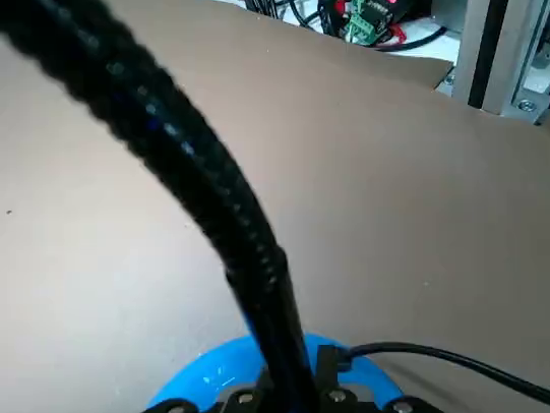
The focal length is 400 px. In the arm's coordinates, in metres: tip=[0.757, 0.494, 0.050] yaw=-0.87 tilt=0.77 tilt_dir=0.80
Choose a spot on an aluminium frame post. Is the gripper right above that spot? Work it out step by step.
Aluminium frame post: pixel (497, 41)
Going straight down, the gripper lands at: (317, 389)
Offset right in the picture ≈ 0.115 m
Offset up in the picture ≈ 0.179 m
Picture right, in the arm's axes = (cos(yaw), sin(yaw)) = (cos(-0.87), sin(-0.87)) = (0.645, -0.764)
Picture up, in the arm's axes = (-sin(yaw), cos(yaw)) = (0.764, 0.645)
Move = offset right × picture right + offset up × picture up = 0.115 × (0.645, -0.764) + 0.179 × (0.764, 0.645) = (0.211, 0.028) m
Goal = tip + move = (0.757, 0.494) + (0.211, 0.028) = (0.968, 0.522) m
Length of the move = √(0.211² + 0.028²) = 0.213 m
Lined up (within 0.02 m)? 0.213 ≥ 0.02, so no
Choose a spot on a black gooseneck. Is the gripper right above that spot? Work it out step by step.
Black gooseneck: pixel (202, 181)
Going straight down, the gripper lands at: (317, 389)
Offset right in the picture ≈ 0.004 m
Offset up in the picture ≈ -0.015 m (measured parallel to the ground, though from here the point appears above the landing spot)
Picture right, in the arm's axes = (cos(yaw), sin(yaw)) = (cos(-0.87), sin(-0.87)) = (0.645, -0.764)
Picture up, in the arm's axes = (-sin(yaw), cos(yaw)) = (0.764, 0.645)
Move = offset right × picture right + offset up × picture up = 0.004 × (0.645, -0.764) + (-0.015) × (0.764, 0.645) = (-0.009, -0.013) m
Goal = tip + move = (0.757, 0.494) + (-0.009, -0.013) = (0.748, 0.481) m
Length of the move = √((-0.009)² + (-0.013)²) = 0.016 m
Lined up (within 0.02 m)? 0.016 < 0.02, so yes
